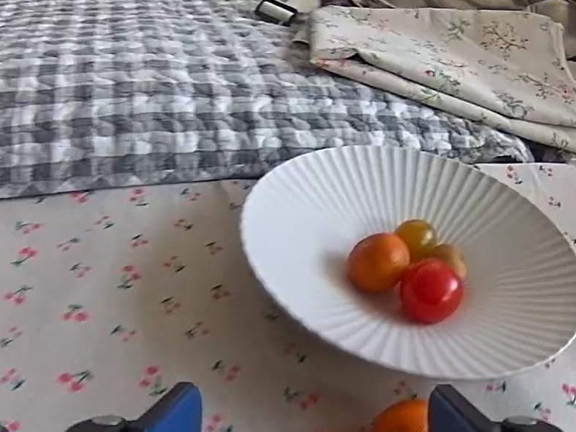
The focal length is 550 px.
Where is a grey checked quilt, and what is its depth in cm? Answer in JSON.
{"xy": [37, 87], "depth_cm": 37.6}
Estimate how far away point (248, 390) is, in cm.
27.1
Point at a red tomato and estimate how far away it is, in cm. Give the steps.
Position in the image: (431, 286)
Edges: (406, 315), (452, 269)
Span in pixels = √((452 - 406)² + (315 - 269)²) = 65 px
Actual span ≈ 3.7 cm
Distance from the camera = focal length × actual span / span in pixels = 550 × 3.7 / 65 = 31.3 cm
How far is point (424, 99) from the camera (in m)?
0.471
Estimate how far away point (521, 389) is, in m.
0.294
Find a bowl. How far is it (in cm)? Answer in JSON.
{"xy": [304, 217], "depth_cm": 35.2}
